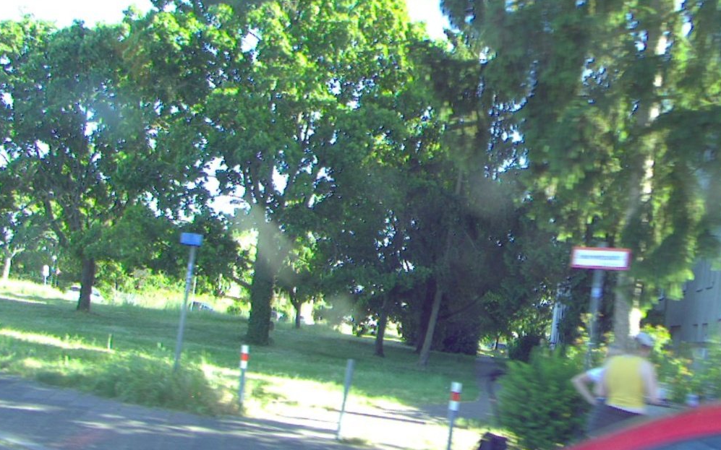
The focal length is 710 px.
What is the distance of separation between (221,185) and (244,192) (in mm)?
2725

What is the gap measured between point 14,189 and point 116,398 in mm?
31940

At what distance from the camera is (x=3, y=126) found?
127 feet

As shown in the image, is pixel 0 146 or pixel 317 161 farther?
pixel 0 146

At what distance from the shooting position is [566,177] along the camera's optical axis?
8.11 m

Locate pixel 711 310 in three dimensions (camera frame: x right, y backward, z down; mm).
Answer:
(13050, -25353, 2978)

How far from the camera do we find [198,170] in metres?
25.8

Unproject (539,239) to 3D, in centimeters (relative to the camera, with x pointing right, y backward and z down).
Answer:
(738, -2893, 55)

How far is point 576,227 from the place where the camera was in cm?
1204

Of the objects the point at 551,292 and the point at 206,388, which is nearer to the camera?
the point at 206,388

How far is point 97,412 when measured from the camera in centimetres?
875

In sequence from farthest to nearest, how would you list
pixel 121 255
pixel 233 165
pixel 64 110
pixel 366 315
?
pixel 366 315
pixel 64 110
pixel 233 165
pixel 121 255

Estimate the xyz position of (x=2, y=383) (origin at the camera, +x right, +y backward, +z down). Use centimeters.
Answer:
(-490, -1008, 213)

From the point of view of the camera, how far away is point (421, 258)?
96.4ft

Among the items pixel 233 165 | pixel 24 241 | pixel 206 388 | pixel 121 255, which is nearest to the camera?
pixel 206 388

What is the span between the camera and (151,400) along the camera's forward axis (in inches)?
375

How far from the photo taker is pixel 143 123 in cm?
2894

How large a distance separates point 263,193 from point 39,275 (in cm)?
5697

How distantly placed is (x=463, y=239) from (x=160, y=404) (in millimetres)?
21810

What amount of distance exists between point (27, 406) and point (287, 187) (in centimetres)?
2033

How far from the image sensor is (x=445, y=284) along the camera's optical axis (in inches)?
1127

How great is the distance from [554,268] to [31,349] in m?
18.8
